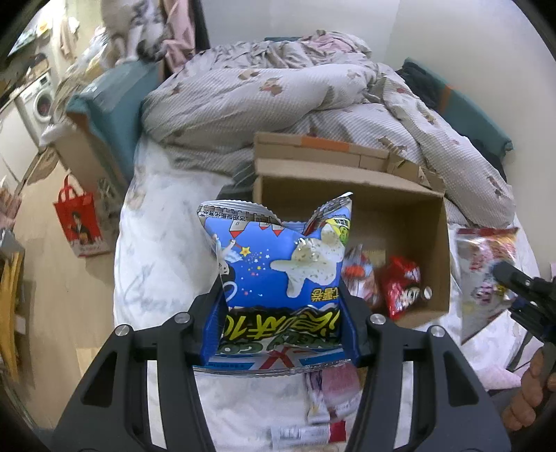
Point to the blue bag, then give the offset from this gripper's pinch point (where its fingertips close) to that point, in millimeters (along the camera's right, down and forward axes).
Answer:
(278, 268), offset (0, -16, -43)

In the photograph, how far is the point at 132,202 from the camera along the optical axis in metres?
0.369

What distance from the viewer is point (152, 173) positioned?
1.325 ft

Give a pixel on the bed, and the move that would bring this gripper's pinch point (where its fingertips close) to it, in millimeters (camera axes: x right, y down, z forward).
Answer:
(156, 261), offset (-199, 28, 174)

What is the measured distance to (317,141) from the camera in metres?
0.380

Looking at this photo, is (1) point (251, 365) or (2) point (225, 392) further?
(2) point (225, 392)

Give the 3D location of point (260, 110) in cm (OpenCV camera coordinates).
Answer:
(-3.6, -21.4, 36.5)

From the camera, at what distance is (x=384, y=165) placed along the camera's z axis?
41.0 cm

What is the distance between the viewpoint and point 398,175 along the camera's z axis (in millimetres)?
371

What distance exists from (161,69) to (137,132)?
0.322m

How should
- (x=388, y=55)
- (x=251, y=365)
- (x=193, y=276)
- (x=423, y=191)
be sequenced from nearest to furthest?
(x=251, y=365) < (x=423, y=191) < (x=193, y=276) < (x=388, y=55)

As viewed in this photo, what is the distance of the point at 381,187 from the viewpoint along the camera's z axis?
0.240m

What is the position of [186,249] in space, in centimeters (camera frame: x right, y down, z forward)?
(-15.0, 4.3, 32.4)

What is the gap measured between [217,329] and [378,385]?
0.067 m

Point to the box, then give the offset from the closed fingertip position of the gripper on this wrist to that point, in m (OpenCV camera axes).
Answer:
[442, 243], offset (0.249, -0.004, 0.126)

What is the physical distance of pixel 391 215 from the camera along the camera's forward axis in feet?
1.137

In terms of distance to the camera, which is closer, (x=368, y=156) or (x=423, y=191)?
(x=423, y=191)

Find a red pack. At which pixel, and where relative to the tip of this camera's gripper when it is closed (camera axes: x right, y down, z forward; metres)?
(399, 284), offset (0.177, 0.056, 0.141)

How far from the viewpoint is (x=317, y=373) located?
9.38 inches

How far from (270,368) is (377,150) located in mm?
439

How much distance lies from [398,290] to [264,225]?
26.8cm
